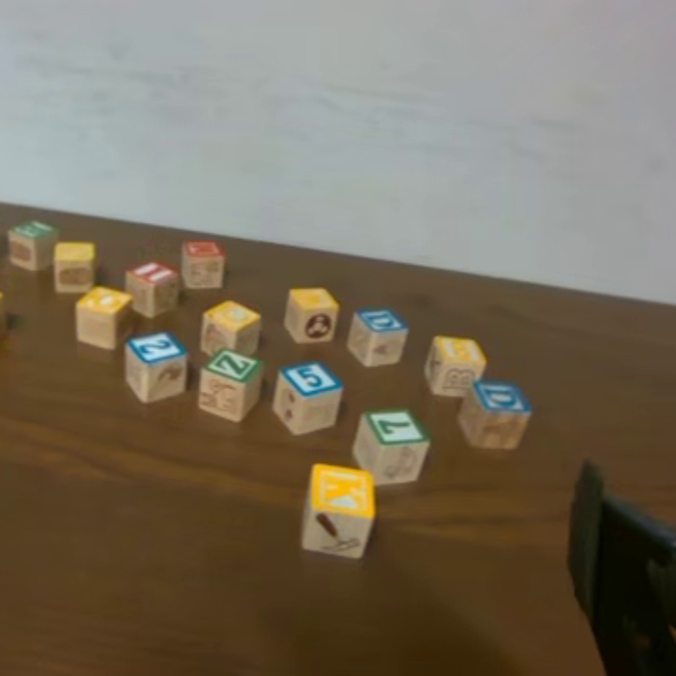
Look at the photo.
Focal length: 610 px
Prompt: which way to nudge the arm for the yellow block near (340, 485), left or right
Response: Right

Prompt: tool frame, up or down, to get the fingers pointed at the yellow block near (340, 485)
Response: Down

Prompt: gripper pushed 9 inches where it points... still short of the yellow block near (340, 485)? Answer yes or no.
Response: No

